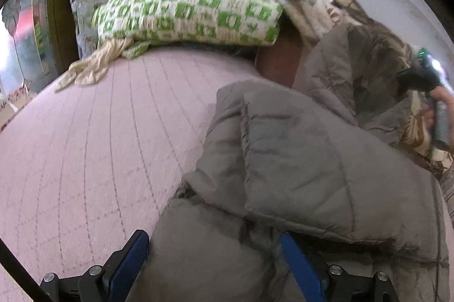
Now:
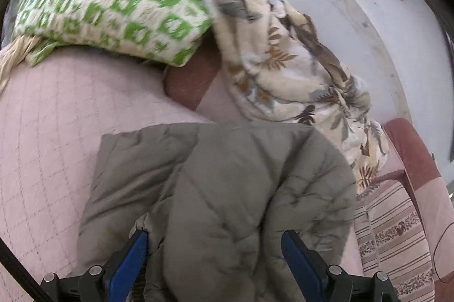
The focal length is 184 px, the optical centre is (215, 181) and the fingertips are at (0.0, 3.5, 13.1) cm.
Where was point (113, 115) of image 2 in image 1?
[224, 83]
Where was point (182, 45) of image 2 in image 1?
[269, 24]
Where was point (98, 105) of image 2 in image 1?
[207, 76]
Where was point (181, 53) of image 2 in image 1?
[270, 30]
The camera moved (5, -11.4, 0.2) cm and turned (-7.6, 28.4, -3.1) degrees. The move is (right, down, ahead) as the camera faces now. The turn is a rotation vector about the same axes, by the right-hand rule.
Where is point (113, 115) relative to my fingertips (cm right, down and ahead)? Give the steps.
Match in image 1: (224, 83)
Lens distortion: significant, but it mostly cancels in the depth
Without the rotation = (224, 83) rotated by (7.6, -28.4, 3.1) degrees = (131, 34)
Disparity in y = 34 − 115 = -81 px
Pixels from centre = 34 − 181 = -147 px
Depth = (focal length × move down − pixels from centre × move ahead) / disparity = (184 × (-11.4) − (-147) × 0.2) / (-81) = (-2097.6 − (-29.4)) / (-81) = -2068.2 / (-81) = 25.5 cm
Right of the camera ≈ -16.7 cm
Down from the camera ≈ -10.9 cm
From the fingertips = (right, down, depth) − fingertips = (-16.7, -10.9, 25.5) − (0.0, 3.5, 13.1) = (-16.7, -14.4, 12.4) cm
Would the fingertips close on that exact spot? no
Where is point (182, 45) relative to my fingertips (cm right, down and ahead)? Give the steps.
Match in image 1: (269, 24)
Lens distortion: too large to triangulate
Depth ≈ 21.4 cm
Right of the camera ≈ -4.9 cm
Down from the camera ≈ -20.2 cm
From the fingertips = (right, down, depth) − fingertips = (-4.9, -20.2, 21.4) − (0.0, 3.5, 13.1) = (-4.9, -23.7, 8.3) cm
Would the fingertips close on that exact spot? no
